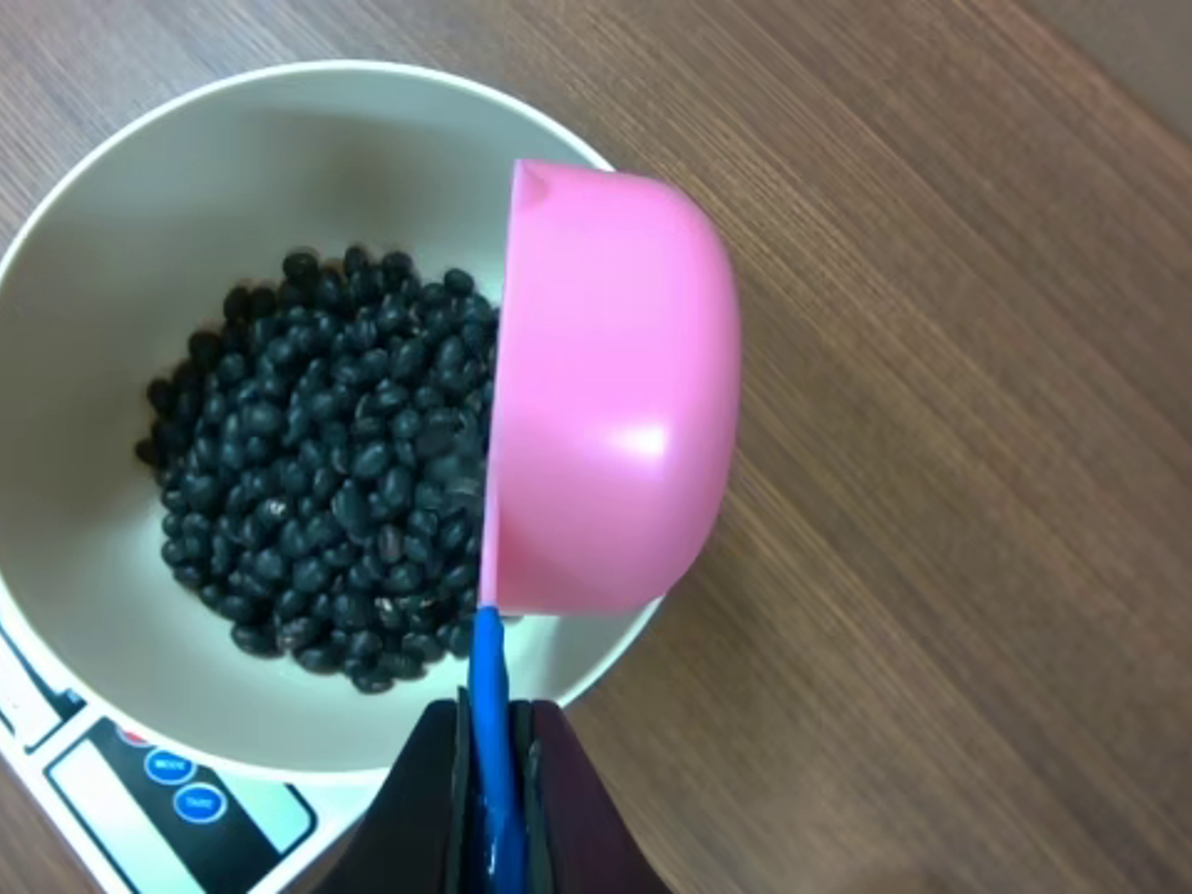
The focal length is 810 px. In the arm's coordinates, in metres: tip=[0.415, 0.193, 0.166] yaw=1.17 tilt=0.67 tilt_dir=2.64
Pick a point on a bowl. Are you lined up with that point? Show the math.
Bowl: at (324, 157)
Spot straight below the gripper: (453, 676)
Error right in the picture ≈ -0.040 m
Error up in the picture ≈ 0.140 m
Picture right, in the arm's axes = (cos(yaw), sin(yaw)) = (cos(1.17), sin(1.17)) = (0.390, 0.921)
Picture up, in the arm's axes = (-sin(yaw), cos(yaw)) = (-0.921, 0.390)
Move = error right × picture right + error up × picture up = -0.040 × (0.390, 0.921) + 0.140 × (-0.921, 0.390) = (-0.145, 0.018) m
Goal = tip + move = (0.415, 0.193) + (-0.145, 0.018) = (0.270, 0.211) m
Distance to move = √((-0.145)² + 0.018²) = 0.146 m
Lined up (within 0.02 m)? 0.146 ≥ 0.02, so no
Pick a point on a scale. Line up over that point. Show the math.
Scale: at (175, 828)
Spot straight below the gripper: (453, 676)
Error right in the picture ≈ -0.081 m
Error up in the picture ≈ -0.043 m
Picture right, in the arm's axes = (cos(yaw), sin(yaw)) = (cos(1.17), sin(1.17)) = (0.390, 0.921)
Picture up, in the arm's axes = (-sin(yaw), cos(yaw)) = (-0.921, 0.390)
Move = error right × picture right + error up × picture up = -0.081 × (0.390, 0.921) + (-0.043) × (-0.921, 0.390) = (0.008, -0.091) m
Goal = tip + move = (0.415, 0.193) + (0.008, -0.091) = (0.423, 0.102) m
Distance to move = √(0.008² + (-0.091)²) = 0.091 m
Already lined up (within 0.02 m)? 0.091 ≥ 0.02, so no
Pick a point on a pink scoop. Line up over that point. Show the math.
Pink scoop: at (617, 381)
Spot straight below the gripper: (453, 676)
Error right in the picture ≈ 0.014 m
Error up in the picture ≈ 0.042 m
Picture right, in the arm's axes = (cos(yaw), sin(yaw)) = (cos(1.17), sin(1.17)) = (0.390, 0.921)
Picture up, in the arm's axes = (-sin(yaw), cos(yaw)) = (-0.921, 0.390)
Move = error right × picture right + error up × picture up = 0.014 × (0.390, 0.921) + 0.042 × (-0.921, 0.390) = (-0.033, 0.029) m
Goal = tip + move = (0.415, 0.193) + (-0.033, 0.029) = (0.382, 0.222) m
Distance to move = √((-0.033)² + 0.029²) = 0.044 m
Already lined up (within 0.02 m)? 0.044 ≥ 0.02, so no
